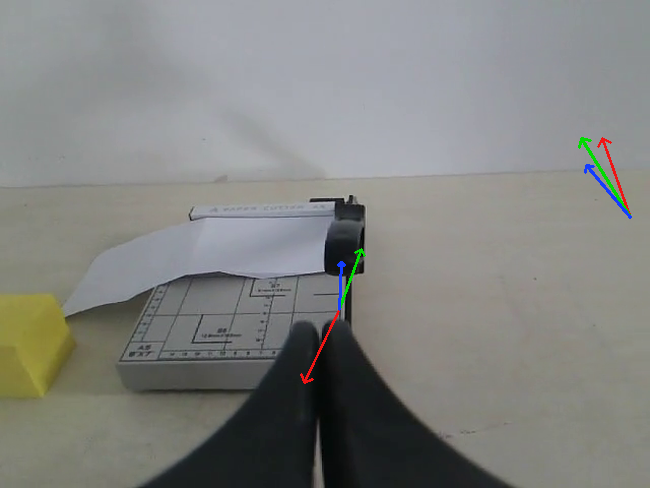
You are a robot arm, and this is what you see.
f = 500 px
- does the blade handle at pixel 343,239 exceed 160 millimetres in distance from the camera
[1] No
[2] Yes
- [2]
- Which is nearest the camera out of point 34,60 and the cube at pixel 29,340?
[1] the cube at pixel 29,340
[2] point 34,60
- [1]
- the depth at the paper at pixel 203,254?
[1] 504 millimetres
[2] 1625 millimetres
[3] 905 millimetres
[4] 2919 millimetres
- [1]
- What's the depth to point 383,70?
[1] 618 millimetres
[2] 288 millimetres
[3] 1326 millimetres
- [1]
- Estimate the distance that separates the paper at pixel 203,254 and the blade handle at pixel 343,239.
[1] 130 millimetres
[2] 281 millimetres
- [2]
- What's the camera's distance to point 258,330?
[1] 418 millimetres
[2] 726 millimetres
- [1]
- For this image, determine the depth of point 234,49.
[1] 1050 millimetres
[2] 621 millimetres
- [2]
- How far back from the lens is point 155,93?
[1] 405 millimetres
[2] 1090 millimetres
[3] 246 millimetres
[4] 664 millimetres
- [4]
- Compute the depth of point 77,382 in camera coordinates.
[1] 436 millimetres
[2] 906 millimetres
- [1]
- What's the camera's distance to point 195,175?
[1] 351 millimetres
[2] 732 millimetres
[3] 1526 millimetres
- [2]
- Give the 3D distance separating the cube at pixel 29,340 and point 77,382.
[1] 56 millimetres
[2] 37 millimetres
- [1]
